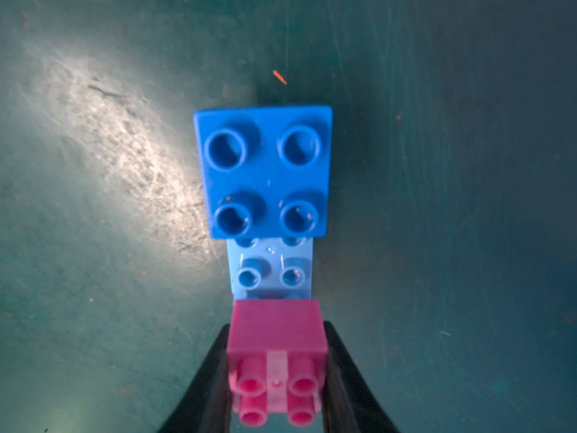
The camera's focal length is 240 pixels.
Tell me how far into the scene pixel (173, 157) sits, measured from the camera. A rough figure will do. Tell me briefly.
The z-distance from the camera to pixel (173, 157) is 0.09 m.
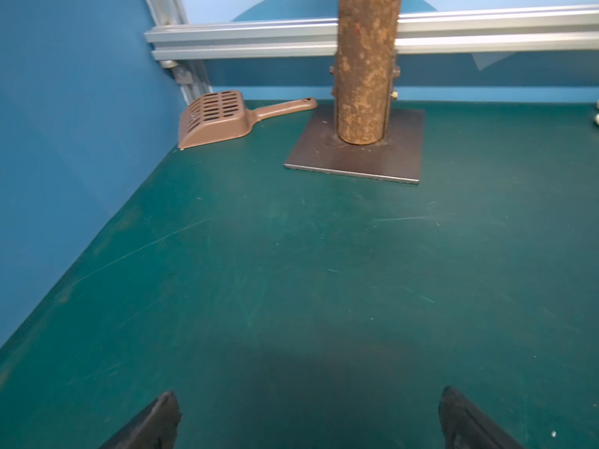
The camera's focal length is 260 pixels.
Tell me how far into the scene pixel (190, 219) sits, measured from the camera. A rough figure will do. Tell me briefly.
The z-distance from the camera to pixel (190, 219) is 0.27 m.
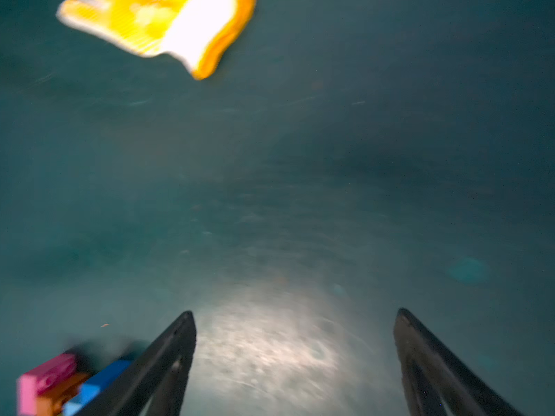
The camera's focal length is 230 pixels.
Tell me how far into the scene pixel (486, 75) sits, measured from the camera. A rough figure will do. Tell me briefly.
The z-distance from the camera to pixel (486, 75) is 0.14 m.
